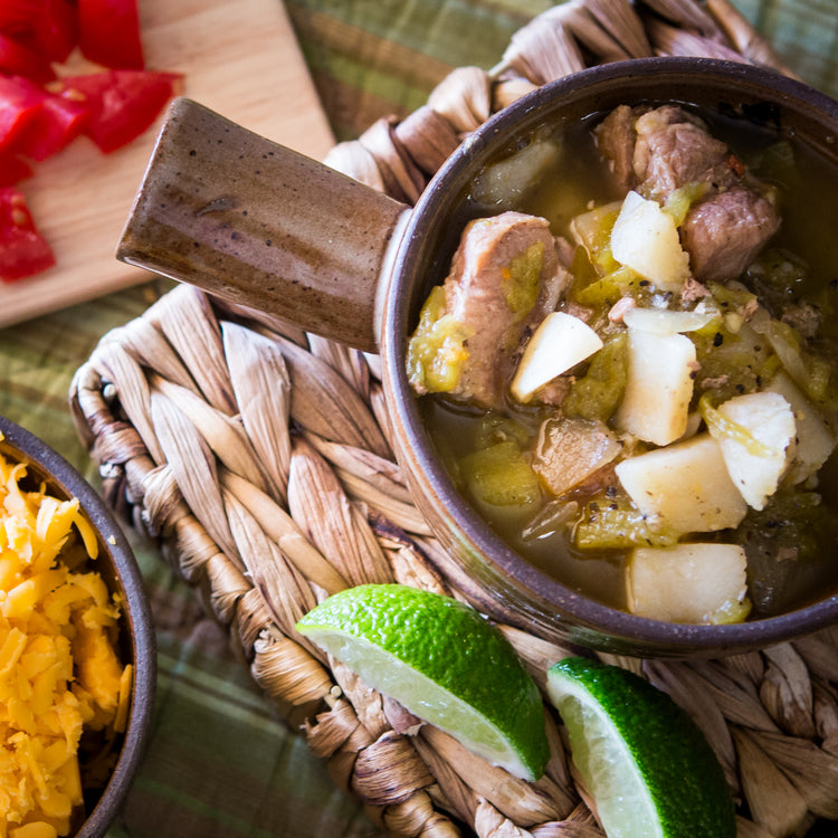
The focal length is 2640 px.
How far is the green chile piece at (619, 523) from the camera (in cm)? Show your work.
Edge pixels: (573, 542), (677, 536)
True size ≈ 2.1 cm
Apparent size = √((677 − 573)² + (542 − 536)²) = 104 px
Depth = focal length × true size / apparent size = 2640 × 2.1 / 104 = 53.3 cm
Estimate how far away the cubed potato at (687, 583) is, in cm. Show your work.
Edge pixels: (625, 583), (746, 583)
True size ≈ 2.4 cm
Apparent size = 746 − 625 = 121 px
Depth = focal length × true size / apparent size = 2640 × 2.4 / 121 = 52.4 cm
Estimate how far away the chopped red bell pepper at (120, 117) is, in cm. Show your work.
Edge pixels: (63, 80), (177, 80)
True size ≈ 2.7 cm
Apparent size = 177 − 63 = 114 px
Depth = focal length × true size / apparent size = 2640 × 2.7 / 114 = 62.5 cm
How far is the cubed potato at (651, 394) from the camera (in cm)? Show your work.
Edge pixels: (672, 334), (656, 445)
True size ≈ 2.3 cm
Apparent size = √((672 − 656)² + (445 − 334)²) = 112 px
Depth = focal length × true size / apparent size = 2640 × 2.3 / 112 = 54.2 cm
